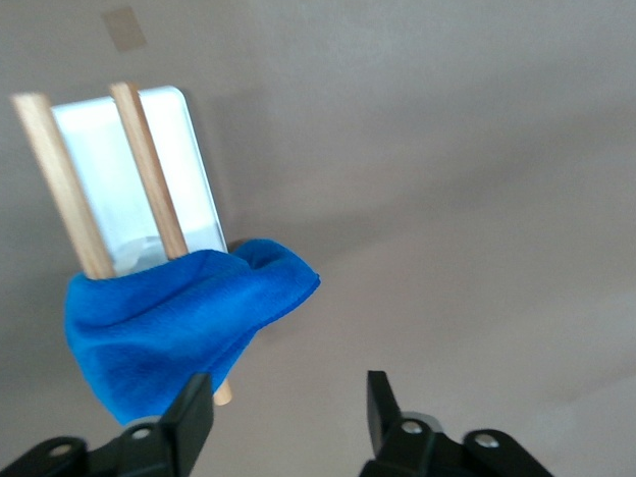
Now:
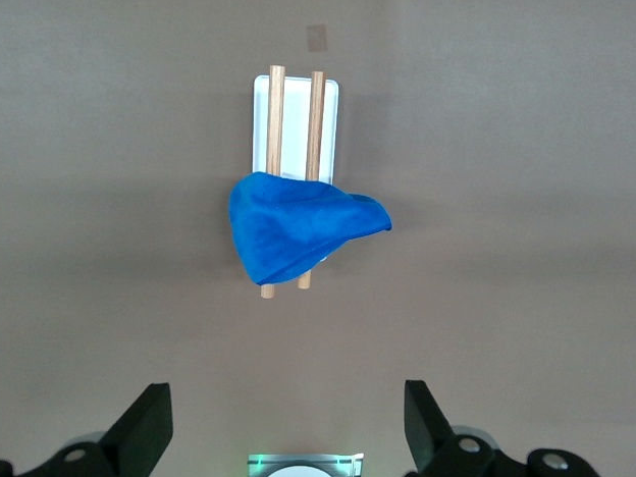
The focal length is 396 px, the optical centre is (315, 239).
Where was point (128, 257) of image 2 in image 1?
out of view
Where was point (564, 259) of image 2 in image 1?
[534, 227]
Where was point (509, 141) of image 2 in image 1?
[435, 104]
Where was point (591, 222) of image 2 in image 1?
[553, 175]
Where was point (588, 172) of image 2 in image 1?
[536, 117]
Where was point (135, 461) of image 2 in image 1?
on the gripper
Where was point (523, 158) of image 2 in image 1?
[458, 121]
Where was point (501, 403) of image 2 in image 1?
[508, 406]
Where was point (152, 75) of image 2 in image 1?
out of view
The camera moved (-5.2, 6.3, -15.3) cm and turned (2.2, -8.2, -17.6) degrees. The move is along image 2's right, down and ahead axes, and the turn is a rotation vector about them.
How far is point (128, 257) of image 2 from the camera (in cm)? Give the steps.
Same point in image 1: out of view, so can't triangulate
Estimated depth ~ 54.8 cm
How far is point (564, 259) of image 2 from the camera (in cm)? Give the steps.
Same point in image 1: (534, 227)
Lens distortion: small
Without the rotation = (534, 227) rotated by (-2.2, 8.2, 17.6) degrees = (605, 324)
Shift in y = 324 - 259 = 65 px
Pixels from centre = 324 - 239 = 85 px
Depth = (focal length * move down - pixels from centre * move ahead) / shift = (396 * 6.3 - 85 * (-15.3)) / 65 = (2494.8 - (-1300.5)) / 65 = 3795.3 / 65 = 58.4 cm
